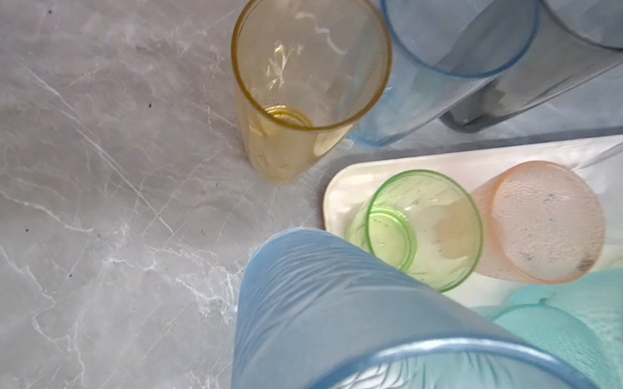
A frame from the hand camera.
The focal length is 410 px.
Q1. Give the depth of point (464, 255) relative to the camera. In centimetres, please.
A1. Depth: 28.3 cm.

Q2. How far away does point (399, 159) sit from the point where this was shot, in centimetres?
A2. 35.1 cm, roughly.

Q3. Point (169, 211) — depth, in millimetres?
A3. Maybe 321 mm.

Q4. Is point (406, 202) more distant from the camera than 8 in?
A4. Yep

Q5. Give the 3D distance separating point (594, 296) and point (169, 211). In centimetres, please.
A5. Close to 28.5 cm.

